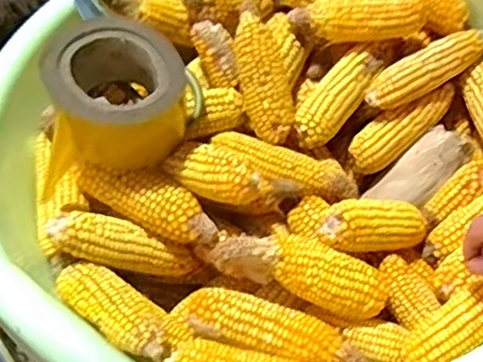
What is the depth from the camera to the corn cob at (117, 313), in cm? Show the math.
Opposite edges: (57, 274), (164, 356)
Actual size across the view ≈ 11.4 cm
Apparent size = √((164 - 57)² + (356 - 274)²) = 135 px
Focal length ≈ 630 px
Depth = focal length · actual size / apparent size = 630 · 11.4 / 135 = 53.2 cm
